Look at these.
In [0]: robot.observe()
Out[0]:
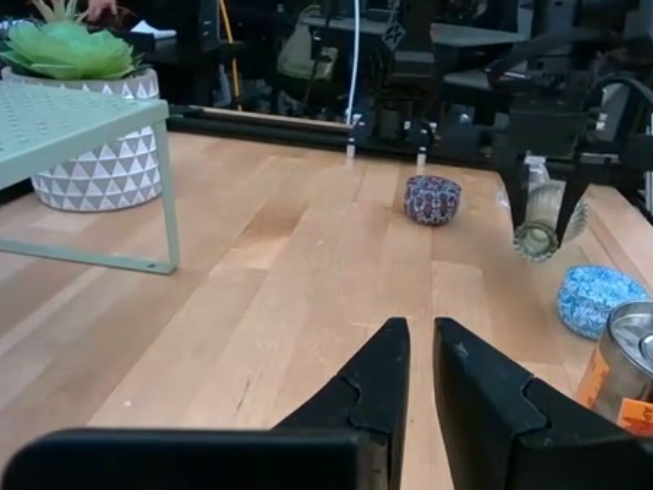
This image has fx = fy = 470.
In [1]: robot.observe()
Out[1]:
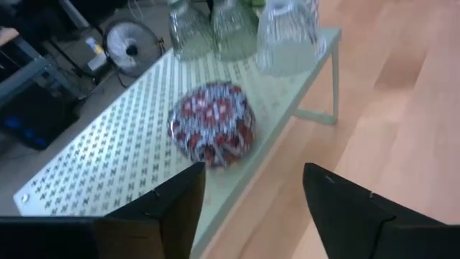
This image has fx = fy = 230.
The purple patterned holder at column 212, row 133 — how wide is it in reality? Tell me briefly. My estimate is 5.7 cm.
